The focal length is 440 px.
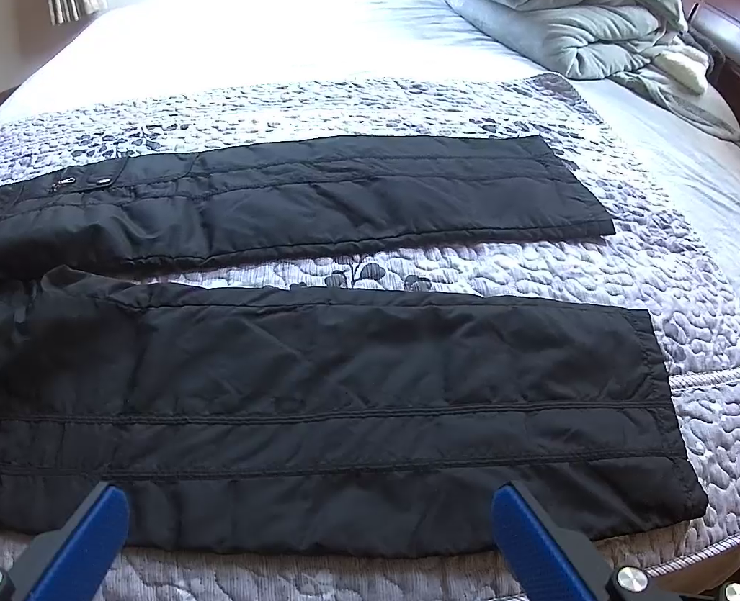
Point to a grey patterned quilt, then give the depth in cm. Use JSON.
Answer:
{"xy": [380, 108], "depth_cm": 64.7}

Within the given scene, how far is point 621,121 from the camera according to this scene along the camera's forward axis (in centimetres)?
77.0

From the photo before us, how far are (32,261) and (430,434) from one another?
40.5cm

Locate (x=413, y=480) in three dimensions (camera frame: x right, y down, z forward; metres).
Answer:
(0.029, 0.109, 0.257)

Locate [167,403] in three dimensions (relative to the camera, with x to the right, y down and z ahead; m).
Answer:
(-0.138, 0.068, 0.275)

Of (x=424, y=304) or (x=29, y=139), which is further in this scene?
(x=29, y=139)

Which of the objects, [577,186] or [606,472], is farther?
[577,186]

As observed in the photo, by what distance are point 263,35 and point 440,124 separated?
0.651 metres

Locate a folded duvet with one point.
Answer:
[559,1]

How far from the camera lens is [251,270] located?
1.264ft

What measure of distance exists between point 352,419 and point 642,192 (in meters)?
0.574

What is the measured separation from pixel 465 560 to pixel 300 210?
34.4 cm

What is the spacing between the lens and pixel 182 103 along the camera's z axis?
2.218 ft

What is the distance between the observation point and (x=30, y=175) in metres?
0.531

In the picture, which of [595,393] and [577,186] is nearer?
[595,393]

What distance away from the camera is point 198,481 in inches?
9.53

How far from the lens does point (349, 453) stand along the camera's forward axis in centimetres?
26.4

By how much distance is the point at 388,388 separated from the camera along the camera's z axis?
0.297m

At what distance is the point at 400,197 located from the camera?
0.457 m
